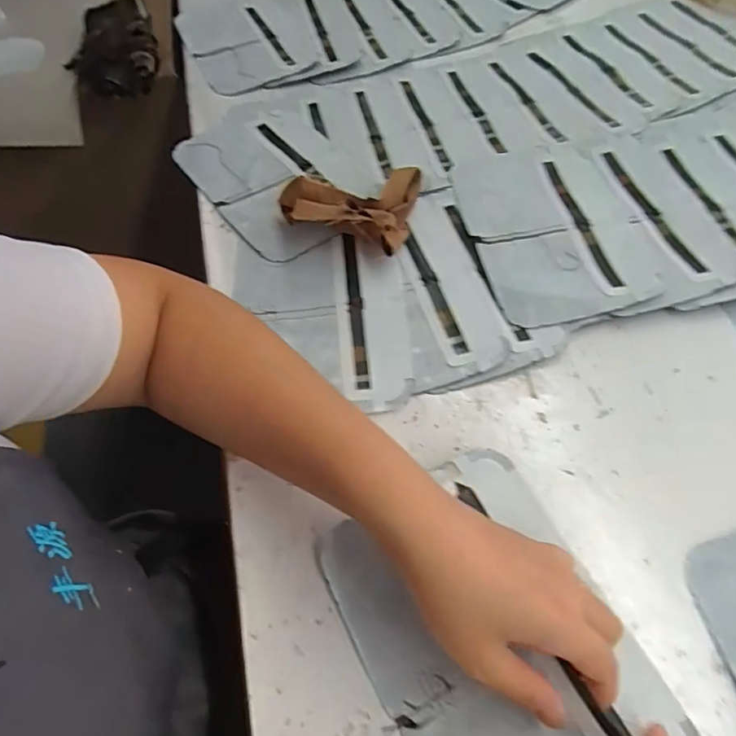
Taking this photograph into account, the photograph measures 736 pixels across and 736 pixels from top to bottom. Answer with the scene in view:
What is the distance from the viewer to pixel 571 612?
25.4cm

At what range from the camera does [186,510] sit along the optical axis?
487 millimetres

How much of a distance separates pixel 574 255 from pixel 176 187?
0.47 metres

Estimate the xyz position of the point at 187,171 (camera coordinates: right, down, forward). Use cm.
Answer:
(-16.5, -18.1, 50.1)

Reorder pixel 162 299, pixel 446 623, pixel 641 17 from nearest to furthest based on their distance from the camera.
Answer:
pixel 446 623 → pixel 162 299 → pixel 641 17

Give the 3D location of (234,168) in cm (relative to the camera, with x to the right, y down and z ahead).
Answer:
(-12.4, -18.8, 50.9)

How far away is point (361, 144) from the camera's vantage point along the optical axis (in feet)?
1.71

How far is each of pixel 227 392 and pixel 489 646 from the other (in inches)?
7.14

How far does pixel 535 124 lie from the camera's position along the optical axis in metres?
0.53

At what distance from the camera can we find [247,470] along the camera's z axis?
0.36m

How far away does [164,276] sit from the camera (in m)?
0.32

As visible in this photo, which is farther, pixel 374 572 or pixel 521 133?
pixel 521 133

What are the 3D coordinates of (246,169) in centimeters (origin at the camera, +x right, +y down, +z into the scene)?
(-11.3, -18.6, 50.7)

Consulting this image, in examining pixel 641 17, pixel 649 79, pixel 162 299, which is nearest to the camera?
pixel 162 299

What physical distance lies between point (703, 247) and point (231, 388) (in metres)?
0.38

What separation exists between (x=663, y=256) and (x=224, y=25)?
1.864 feet

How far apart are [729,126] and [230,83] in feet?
1.66

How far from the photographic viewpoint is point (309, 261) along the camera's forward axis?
0.45m

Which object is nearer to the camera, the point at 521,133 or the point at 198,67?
the point at 521,133

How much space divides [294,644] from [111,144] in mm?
584

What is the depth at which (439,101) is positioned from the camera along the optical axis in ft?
1.81

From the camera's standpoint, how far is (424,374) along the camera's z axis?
1.282 feet
